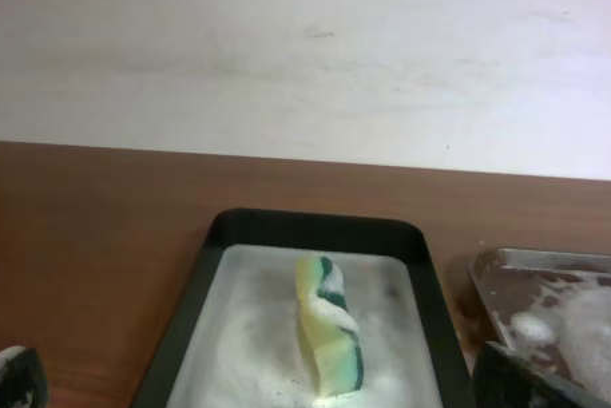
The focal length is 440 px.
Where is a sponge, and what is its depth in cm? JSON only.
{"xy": [328, 329], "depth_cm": 26.6}
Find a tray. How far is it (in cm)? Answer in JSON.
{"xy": [377, 245], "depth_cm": 40.7}
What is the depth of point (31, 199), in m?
0.519
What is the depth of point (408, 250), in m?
0.394
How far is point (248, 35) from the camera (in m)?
0.551
